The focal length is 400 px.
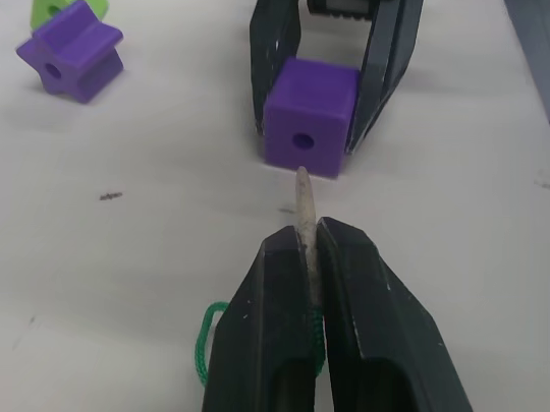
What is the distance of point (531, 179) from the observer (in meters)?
0.15

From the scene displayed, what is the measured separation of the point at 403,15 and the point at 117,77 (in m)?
0.12

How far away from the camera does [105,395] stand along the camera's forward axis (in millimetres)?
100

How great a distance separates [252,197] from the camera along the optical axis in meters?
0.14

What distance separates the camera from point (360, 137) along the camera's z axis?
0.14m

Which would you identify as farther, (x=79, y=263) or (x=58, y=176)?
(x=58, y=176)

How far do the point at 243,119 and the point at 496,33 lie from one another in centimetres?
15.0

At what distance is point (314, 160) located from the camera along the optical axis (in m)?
0.14

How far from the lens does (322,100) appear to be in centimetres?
13.0

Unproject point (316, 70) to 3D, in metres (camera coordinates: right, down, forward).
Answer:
(0.015, -0.048, 0.141)

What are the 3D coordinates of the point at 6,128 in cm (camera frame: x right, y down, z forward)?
(-10.9, -3.1, 16.0)

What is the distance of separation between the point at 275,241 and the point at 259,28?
94 mm

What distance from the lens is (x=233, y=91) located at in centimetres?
17.5

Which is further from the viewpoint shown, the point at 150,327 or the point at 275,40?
the point at 275,40

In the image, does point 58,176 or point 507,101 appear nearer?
point 58,176

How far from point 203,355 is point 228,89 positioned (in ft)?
0.38

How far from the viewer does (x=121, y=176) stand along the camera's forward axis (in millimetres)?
145

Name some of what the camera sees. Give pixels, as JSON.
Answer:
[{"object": "lace", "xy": [303, 203]}]
